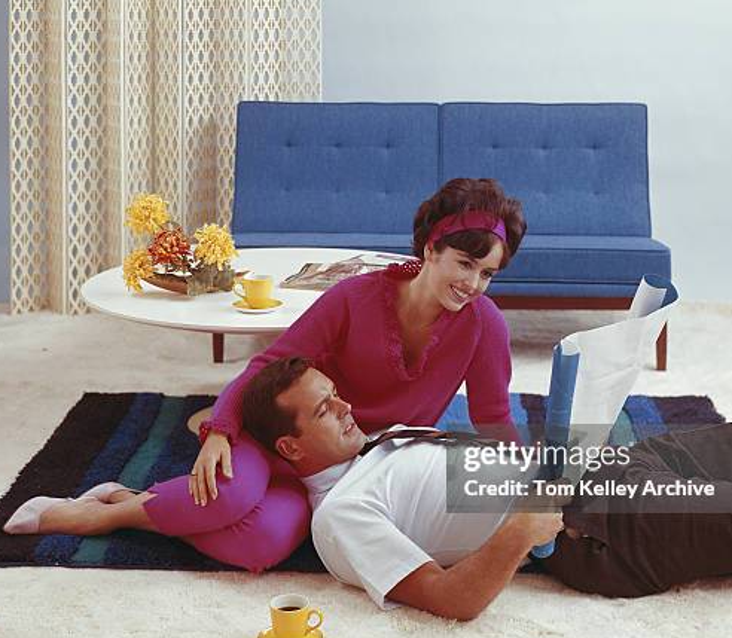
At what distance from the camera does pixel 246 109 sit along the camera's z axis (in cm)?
521

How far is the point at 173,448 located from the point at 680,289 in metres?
2.70

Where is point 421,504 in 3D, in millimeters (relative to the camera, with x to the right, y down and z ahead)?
(105, 350, 2726)

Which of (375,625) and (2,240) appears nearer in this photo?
(375,625)

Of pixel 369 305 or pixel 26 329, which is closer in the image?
pixel 369 305

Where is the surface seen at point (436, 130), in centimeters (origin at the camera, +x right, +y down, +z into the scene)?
(25, -68, 522)

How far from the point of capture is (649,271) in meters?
4.63

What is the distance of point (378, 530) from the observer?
2642mm

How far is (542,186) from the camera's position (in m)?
5.16

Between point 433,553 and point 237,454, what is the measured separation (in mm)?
428

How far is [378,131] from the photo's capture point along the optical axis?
5.22 m

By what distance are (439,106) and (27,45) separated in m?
1.49

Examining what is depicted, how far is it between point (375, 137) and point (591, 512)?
277cm

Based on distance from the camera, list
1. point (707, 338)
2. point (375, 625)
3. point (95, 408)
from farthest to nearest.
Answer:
point (707, 338) > point (95, 408) > point (375, 625)

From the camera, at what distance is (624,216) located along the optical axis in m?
5.10

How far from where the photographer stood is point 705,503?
8.63 feet

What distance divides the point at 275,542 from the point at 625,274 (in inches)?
85.2

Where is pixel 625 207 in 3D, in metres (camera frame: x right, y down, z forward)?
(0.91, -0.39, 5.11)

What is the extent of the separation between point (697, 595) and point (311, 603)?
726 mm

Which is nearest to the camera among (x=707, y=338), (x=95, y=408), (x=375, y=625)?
(x=375, y=625)

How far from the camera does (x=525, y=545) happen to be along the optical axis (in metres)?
2.52

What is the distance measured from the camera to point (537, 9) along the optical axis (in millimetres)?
5492

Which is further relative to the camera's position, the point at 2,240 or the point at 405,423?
the point at 2,240
